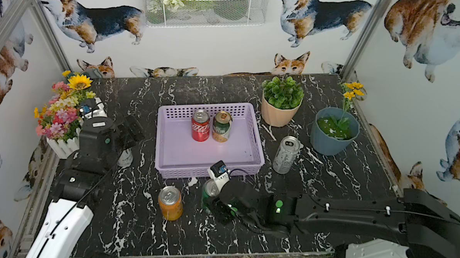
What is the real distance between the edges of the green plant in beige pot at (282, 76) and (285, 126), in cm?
18.2
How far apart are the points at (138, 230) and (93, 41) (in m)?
0.72
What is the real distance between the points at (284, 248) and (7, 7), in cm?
106.7
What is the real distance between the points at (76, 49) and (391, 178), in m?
1.26
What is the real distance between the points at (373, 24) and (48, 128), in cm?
116.6
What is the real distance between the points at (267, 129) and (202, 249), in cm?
47.5
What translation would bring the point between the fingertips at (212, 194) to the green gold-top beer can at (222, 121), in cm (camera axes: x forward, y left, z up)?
14.8, -4.1, 19.3
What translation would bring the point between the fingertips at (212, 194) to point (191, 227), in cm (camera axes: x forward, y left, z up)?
3.8, 5.7, -11.1
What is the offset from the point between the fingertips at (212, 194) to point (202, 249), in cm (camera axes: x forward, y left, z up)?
0.2, 2.6, -15.7
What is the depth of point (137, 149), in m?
1.02
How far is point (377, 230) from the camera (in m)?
0.47
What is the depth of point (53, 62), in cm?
114.4
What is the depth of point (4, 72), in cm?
83.0
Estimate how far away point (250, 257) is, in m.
0.81
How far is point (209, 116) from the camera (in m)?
0.97
